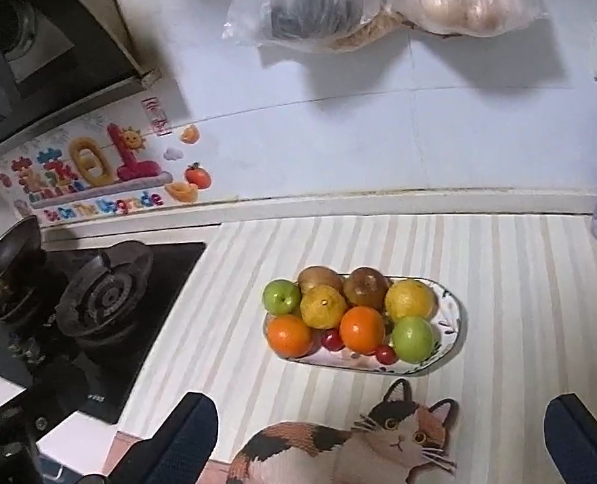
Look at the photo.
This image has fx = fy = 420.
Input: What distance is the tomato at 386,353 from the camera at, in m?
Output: 0.50 m
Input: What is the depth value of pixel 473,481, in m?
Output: 0.37 m
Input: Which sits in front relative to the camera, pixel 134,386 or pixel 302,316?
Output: Pixel 302,316
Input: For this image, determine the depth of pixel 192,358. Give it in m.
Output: 0.63 m
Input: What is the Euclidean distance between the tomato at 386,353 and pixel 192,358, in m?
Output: 0.31 m
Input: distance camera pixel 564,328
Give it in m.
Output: 0.46 m
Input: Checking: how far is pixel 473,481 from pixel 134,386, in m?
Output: 0.53 m
